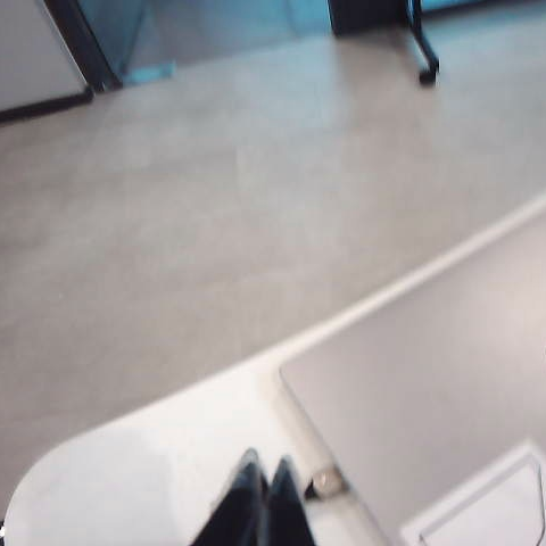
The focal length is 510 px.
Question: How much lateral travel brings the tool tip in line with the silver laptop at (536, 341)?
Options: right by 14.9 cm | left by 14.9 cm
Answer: right by 14.9 cm

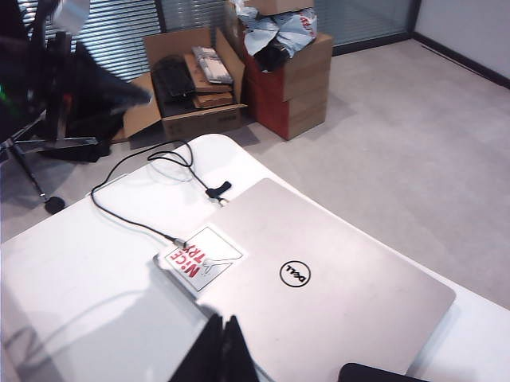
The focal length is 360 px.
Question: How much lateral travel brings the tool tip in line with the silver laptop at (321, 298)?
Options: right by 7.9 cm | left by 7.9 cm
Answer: right by 7.9 cm

